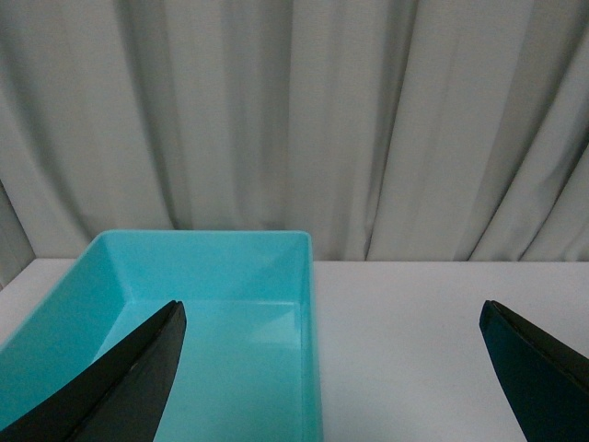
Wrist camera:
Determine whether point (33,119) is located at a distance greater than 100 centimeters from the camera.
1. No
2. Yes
1
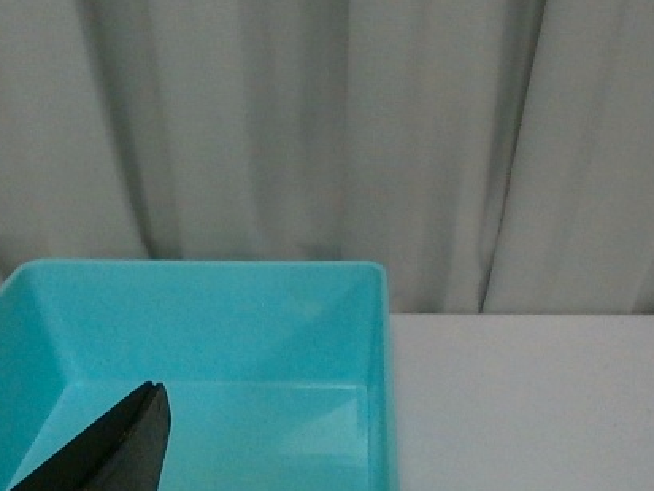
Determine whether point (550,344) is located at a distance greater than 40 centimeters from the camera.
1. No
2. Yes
2
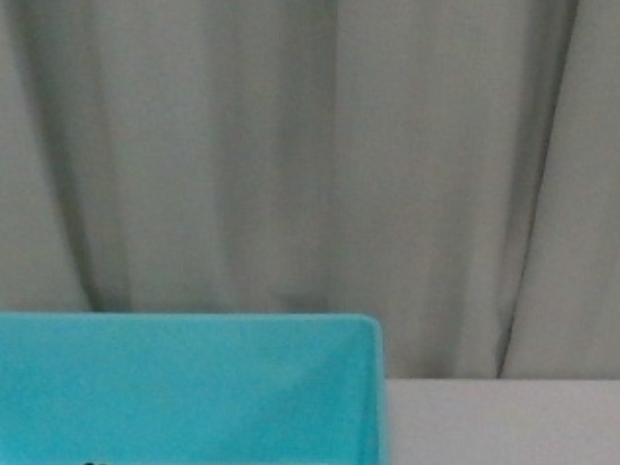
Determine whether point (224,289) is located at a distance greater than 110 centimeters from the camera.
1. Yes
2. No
2
